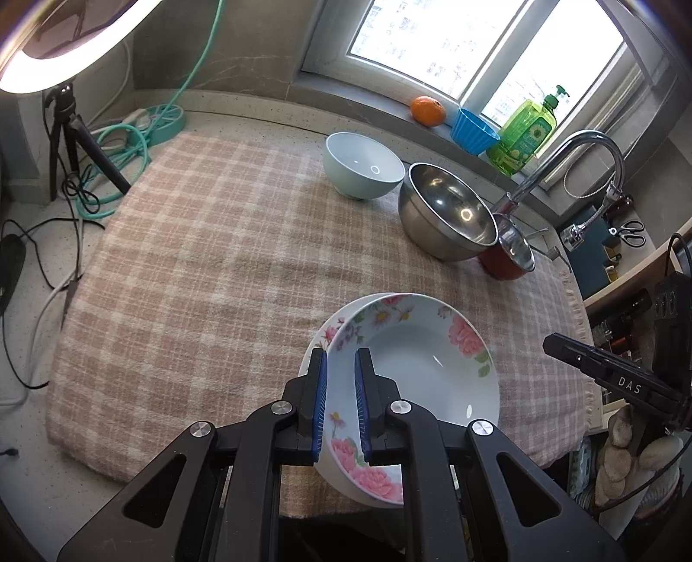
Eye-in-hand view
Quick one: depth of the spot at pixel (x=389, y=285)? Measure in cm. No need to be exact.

29 centimetres

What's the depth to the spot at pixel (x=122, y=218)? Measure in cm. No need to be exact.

22 centimetres

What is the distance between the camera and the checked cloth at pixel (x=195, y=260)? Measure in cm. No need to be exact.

23 centimetres

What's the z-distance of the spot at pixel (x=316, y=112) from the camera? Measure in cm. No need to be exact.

42 centimetres

